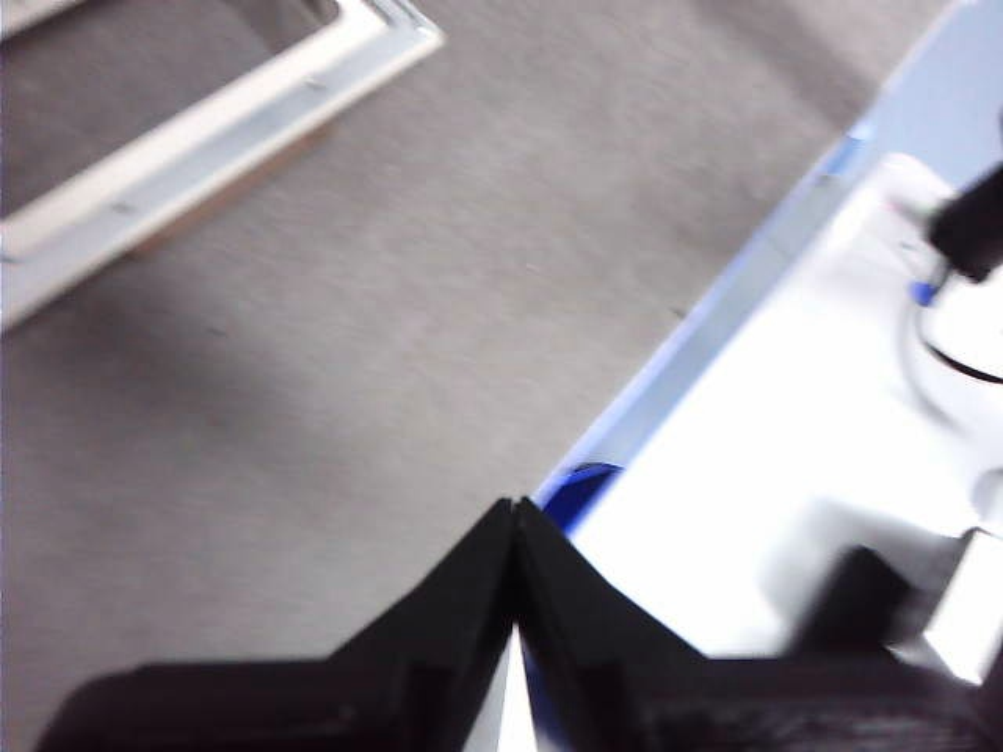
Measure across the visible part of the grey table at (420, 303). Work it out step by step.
Actual size: about 23.4 cm
Opposite edges: (303, 160), (553, 466)
Size in the image = sqrt((553 - 303)^2 + (466 - 160)^2) = 395 px
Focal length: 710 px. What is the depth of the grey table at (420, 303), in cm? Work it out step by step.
Distance = focal length * actual size / size in the image = 710 * 23.4 / 395 = 42.1 cm
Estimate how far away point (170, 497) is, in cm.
35.1
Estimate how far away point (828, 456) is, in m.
0.439
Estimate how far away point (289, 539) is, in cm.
35.7
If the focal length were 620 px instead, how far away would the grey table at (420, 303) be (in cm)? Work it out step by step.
Distance = focal length * actual size / size in the image = 620 * 23.4 / 395 = 36.7 cm
